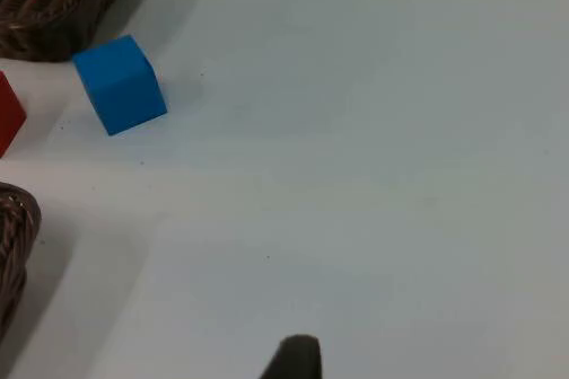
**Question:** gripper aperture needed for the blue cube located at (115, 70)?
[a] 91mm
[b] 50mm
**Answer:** [b]

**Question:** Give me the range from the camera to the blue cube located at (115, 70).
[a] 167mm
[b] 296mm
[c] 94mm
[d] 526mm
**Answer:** [d]

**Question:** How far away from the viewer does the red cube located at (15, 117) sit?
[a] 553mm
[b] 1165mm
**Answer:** [a]

